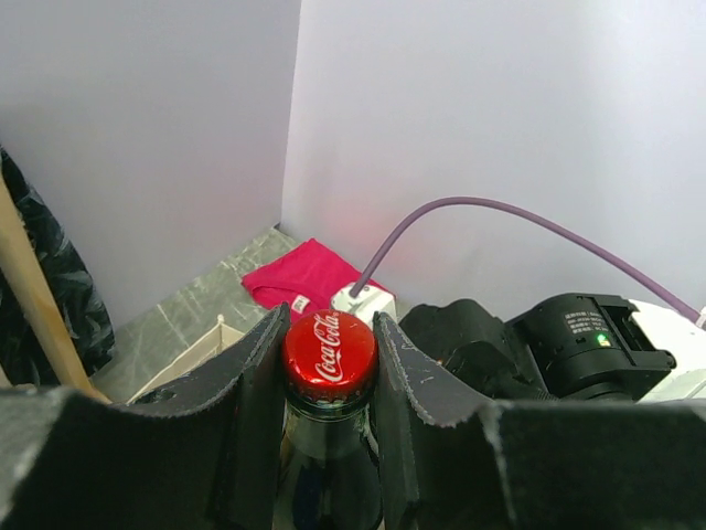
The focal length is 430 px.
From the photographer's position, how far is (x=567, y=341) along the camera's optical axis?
288 millimetres

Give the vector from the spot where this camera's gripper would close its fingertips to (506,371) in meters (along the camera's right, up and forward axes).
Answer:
(0.107, -0.050, 0.132)

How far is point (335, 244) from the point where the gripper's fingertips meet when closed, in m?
0.838

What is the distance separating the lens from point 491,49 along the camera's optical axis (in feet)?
2.010

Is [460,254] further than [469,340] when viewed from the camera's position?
Yes

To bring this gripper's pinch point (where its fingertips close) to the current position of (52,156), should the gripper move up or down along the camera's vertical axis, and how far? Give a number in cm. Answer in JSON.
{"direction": "up", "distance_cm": 14.9}

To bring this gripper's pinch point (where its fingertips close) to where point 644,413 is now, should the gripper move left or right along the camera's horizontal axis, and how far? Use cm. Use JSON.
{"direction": "right", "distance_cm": 3.0}

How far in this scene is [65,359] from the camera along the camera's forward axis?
484 mm

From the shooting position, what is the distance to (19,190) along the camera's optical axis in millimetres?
462

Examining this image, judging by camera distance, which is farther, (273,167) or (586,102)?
(273,167)

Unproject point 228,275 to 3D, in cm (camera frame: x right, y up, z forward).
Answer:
(-25.0, -1.6, 88.0)

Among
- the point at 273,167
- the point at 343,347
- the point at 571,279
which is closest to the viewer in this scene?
the point at 343,347

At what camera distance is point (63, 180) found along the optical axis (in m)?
0.530

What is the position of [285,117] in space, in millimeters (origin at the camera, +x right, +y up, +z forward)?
(-132, 299, 858)

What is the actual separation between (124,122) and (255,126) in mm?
269

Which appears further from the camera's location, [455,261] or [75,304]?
[455,261]

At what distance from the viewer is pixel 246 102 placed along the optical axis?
741 mm

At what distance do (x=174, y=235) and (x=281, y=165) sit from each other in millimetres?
290

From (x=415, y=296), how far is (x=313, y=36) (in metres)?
0.541

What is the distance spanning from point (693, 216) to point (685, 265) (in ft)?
0.254

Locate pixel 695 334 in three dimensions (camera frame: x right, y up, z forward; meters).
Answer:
(0.244, -0.047, 0.303)

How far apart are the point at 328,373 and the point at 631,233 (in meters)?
0.695

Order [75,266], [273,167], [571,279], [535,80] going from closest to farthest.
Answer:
[75,266], [535,80], [571,279], [273,167]

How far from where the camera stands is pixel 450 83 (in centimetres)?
66.9

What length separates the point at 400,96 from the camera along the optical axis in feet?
2.369

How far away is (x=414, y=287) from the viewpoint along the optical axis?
92.3 centimetres

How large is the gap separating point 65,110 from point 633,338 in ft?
1.986
